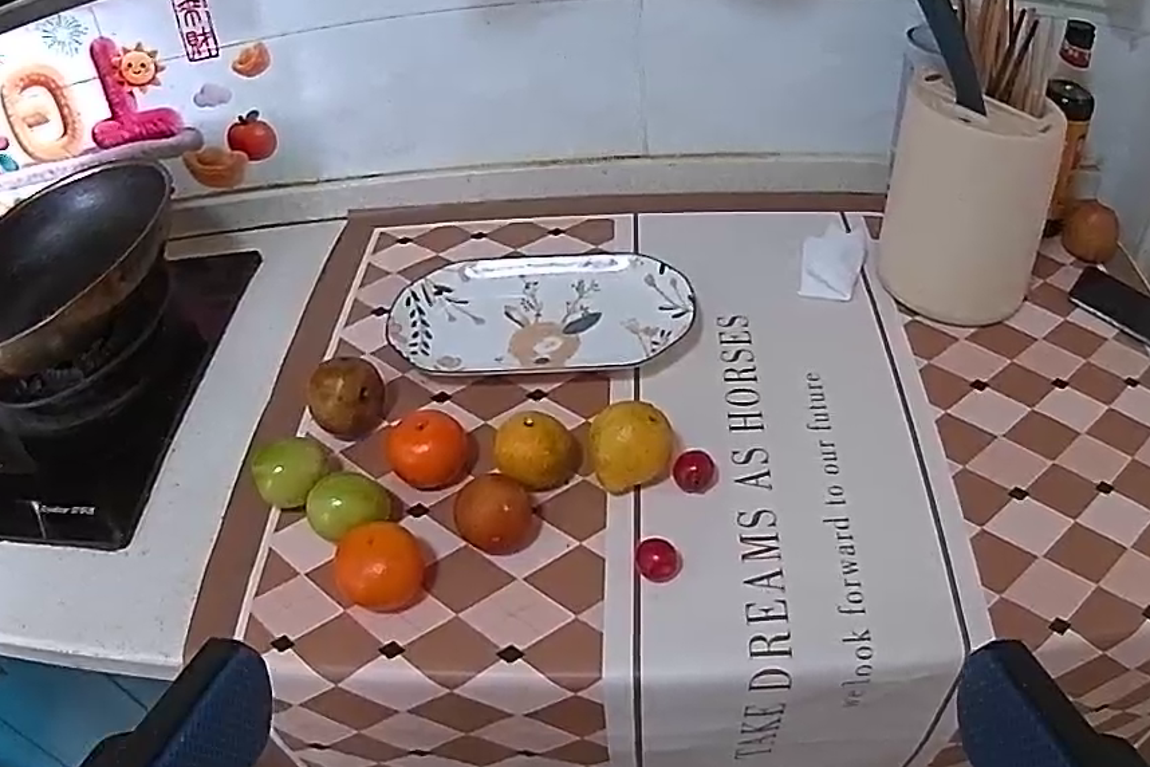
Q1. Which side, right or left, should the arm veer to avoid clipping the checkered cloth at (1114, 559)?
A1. left

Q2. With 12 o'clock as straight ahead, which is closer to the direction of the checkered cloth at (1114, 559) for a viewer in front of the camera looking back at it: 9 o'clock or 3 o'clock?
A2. 9 o'clock

